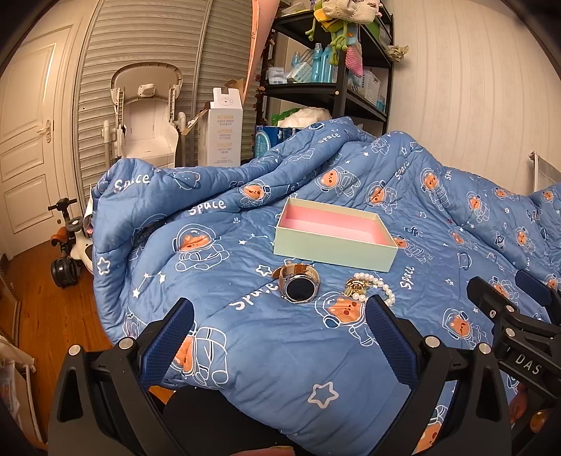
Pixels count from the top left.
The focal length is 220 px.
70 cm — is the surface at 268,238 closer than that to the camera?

Yes

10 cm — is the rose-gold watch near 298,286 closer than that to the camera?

No

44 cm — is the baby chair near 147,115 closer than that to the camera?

No

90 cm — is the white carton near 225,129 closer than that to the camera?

Yes

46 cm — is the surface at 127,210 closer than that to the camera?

Yes

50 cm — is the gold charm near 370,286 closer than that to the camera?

Yes

